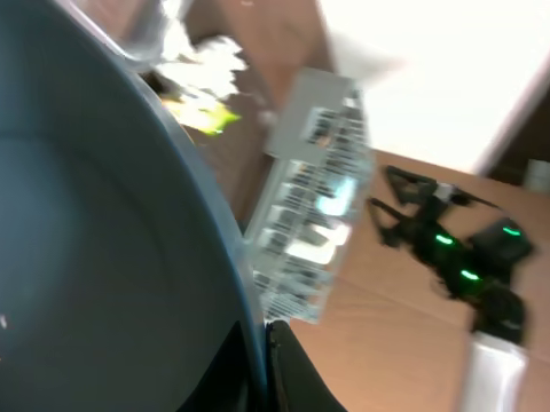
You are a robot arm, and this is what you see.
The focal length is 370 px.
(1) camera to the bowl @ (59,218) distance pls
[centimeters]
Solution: 12.0 centimeters
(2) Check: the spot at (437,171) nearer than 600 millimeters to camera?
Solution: no
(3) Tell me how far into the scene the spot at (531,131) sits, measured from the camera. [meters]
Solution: 0.807 meters
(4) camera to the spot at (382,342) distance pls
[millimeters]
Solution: 1056 millimeters
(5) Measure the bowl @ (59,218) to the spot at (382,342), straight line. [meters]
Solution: 1.077 meters
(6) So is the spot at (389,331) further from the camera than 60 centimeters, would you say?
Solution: yes
